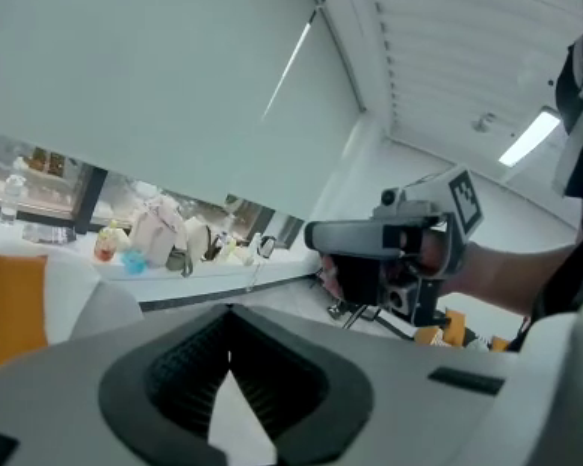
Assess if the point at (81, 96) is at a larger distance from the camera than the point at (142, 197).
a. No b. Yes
a
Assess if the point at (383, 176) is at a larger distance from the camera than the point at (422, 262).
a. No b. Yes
b
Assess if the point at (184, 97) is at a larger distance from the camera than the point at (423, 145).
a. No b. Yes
a
